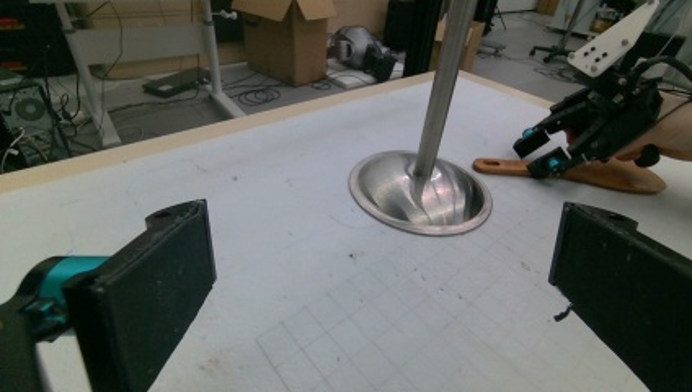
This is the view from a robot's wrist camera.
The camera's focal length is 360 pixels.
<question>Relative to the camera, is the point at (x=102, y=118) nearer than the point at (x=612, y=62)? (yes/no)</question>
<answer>no</answer>
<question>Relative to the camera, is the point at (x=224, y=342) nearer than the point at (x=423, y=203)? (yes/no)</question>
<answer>yes</answer>
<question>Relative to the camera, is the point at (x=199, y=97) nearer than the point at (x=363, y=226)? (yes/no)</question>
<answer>no</answer>
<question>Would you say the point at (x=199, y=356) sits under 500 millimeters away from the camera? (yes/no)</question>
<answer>yes</answer>
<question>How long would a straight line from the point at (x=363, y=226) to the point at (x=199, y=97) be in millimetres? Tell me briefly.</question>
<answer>~1990 millimeters</answer>
